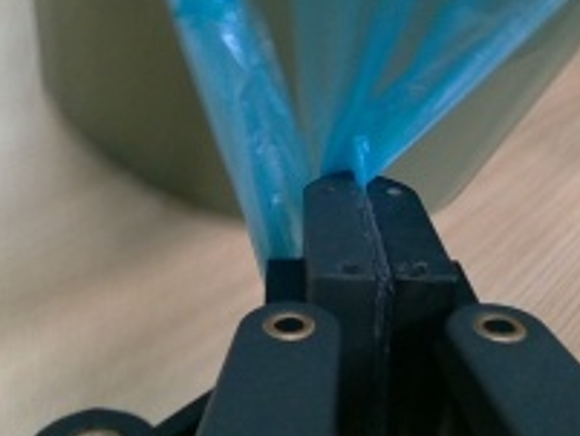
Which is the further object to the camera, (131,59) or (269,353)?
(131,59)

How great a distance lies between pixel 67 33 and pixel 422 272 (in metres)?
0.131

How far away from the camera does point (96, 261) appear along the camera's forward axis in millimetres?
164

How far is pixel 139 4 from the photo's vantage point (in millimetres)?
147

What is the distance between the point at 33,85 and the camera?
201 mm

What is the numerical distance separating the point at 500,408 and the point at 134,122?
0.138m

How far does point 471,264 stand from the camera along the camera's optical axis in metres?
0.195

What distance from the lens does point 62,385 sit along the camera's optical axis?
0.467 feet

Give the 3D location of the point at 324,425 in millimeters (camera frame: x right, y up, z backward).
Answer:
(3, -19, -59)

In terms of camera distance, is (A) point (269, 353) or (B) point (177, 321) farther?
(B) point (177, 321)

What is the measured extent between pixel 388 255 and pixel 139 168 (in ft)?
0.387

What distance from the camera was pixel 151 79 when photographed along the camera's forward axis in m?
0.162

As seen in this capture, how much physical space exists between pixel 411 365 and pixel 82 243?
4.36 inches

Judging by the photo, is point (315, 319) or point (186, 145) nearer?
point (315, 319)

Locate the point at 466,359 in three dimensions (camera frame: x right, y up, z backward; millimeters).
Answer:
(19, -15, -68)

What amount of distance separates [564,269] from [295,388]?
16.7 cm

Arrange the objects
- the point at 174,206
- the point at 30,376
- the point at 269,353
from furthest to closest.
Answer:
the point at 174,206 > the point at 30,376 > the point at 269,353

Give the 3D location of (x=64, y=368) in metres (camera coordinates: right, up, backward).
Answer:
(-0.051, -0.034, -0.145)

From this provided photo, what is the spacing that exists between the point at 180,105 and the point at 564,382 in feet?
0.407

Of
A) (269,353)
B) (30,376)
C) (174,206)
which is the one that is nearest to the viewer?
(269,353)

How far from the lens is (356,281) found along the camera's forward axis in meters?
0.079

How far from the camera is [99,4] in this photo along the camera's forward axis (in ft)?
0.503

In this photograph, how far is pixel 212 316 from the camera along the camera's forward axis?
0.163 meters
